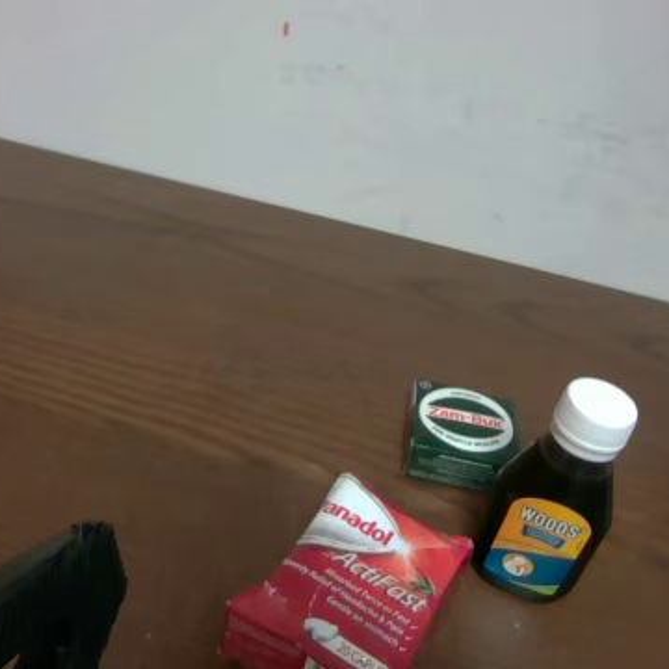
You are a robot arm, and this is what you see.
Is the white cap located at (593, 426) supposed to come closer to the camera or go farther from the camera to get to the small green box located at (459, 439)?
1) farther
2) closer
1

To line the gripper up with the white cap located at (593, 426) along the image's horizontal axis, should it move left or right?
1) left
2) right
2

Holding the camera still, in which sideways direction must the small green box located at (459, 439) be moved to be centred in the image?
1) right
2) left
2

